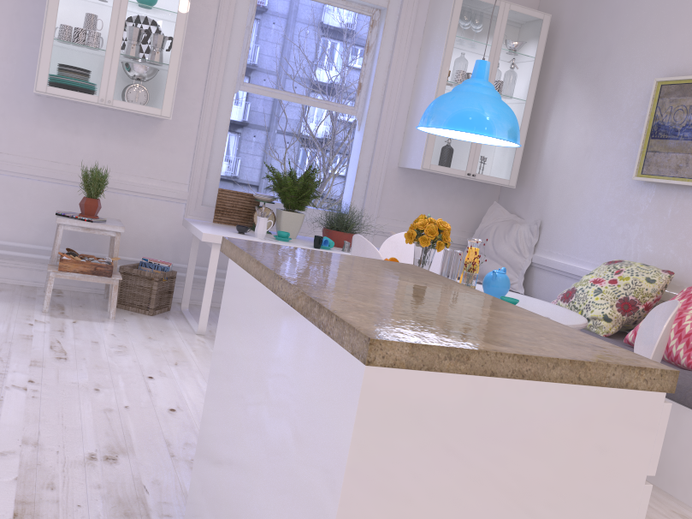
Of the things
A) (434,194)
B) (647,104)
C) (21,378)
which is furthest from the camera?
(434,194)

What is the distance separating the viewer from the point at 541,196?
5684mm

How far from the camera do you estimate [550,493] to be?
1.40 meters

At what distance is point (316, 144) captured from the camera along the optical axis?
7.40 m

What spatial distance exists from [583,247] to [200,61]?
2.91 meters

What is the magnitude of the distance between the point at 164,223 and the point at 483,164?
2.37 meters

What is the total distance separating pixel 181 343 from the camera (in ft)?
14.0

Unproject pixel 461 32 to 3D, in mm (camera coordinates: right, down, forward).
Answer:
(824, -1615, 5407)

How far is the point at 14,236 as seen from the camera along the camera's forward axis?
4.95m

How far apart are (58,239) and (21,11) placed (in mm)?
1497

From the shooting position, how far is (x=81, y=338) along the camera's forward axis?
13.0ft

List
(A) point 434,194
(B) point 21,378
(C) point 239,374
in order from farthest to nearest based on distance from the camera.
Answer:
1. (A) point 434,194
2. (B) point 21,378
3. (C) point 239,374

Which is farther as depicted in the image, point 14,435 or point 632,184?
point 632,184

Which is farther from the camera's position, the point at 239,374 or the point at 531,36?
the point at 531,36

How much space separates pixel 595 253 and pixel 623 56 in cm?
133

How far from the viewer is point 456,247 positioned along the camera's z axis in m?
6.14

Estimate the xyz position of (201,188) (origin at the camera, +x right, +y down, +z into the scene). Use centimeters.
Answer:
(-102, -50, 533)

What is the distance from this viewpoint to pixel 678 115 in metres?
4.45

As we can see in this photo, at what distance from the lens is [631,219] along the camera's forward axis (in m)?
4.79

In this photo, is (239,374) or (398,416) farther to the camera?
(239,374)

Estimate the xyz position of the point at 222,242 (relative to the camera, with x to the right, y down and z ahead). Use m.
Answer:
(-0.37, -0.05, 2.27)

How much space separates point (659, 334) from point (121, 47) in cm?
347

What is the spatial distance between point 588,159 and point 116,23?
322 cm
